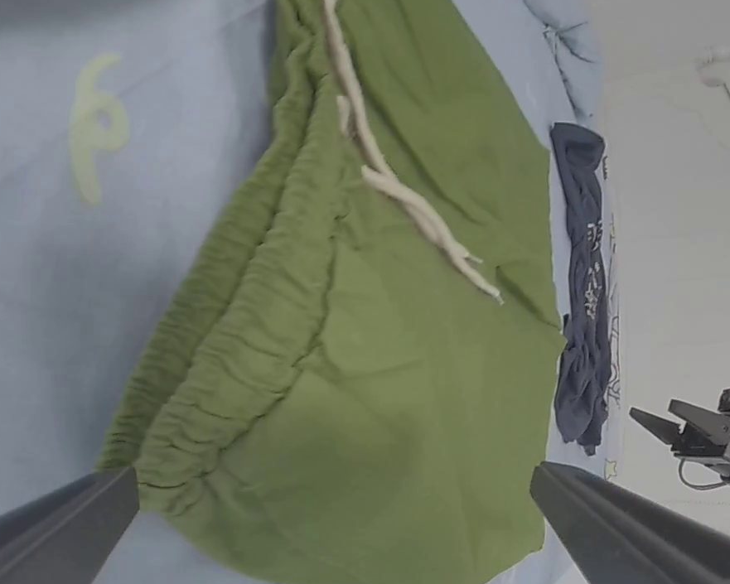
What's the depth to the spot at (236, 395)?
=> 0.116 metres
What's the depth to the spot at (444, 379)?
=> 0.274 metres
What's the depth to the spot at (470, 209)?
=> 0.291 metres
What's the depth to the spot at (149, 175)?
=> 0.136 metres
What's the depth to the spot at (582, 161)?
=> 0.688 metres
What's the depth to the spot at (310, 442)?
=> 0.134 metres
